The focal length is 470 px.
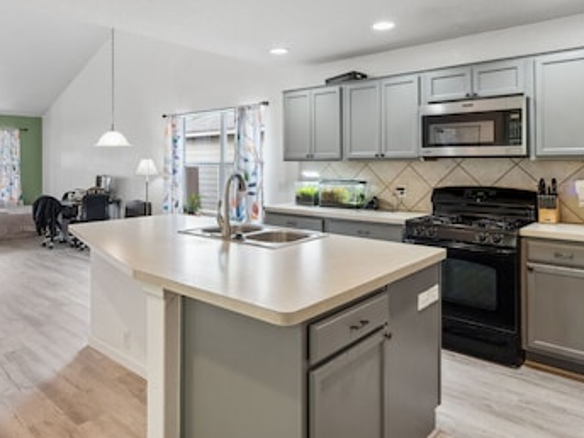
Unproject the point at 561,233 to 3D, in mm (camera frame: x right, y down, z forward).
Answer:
(1676, 67, 3216)

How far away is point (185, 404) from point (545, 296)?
2.45 metres

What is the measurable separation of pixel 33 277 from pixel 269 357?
467 cm

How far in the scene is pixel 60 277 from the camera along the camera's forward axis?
5238 mm

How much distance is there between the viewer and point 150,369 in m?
1.91

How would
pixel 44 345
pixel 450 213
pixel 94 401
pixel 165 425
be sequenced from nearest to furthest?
pixel 165 425 < pixel 94 401 < pixel 44 345 < pixel 450 213

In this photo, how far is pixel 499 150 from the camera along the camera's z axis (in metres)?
3.58

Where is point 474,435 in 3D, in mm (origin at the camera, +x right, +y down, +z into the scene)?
(878, 1056, 2575)

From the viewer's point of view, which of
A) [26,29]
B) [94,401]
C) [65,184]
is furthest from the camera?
[65,184]

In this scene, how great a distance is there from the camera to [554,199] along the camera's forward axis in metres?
3.65

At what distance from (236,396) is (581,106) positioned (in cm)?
300

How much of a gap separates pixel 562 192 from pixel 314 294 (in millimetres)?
2889

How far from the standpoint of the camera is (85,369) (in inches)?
120

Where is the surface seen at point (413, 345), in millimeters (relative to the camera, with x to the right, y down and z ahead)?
(528, 558, 2270)

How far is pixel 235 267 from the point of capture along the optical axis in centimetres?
196

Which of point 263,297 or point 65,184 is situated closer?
point 263,297

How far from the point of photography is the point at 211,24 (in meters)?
3.37

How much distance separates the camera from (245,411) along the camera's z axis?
1.71 metres

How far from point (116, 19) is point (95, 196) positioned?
4.26 meters

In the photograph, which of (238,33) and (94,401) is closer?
(94,401)

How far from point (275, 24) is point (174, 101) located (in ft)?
11.2

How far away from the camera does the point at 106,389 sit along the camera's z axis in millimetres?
2815

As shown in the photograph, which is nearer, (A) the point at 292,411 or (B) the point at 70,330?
(A) the point at 292,411
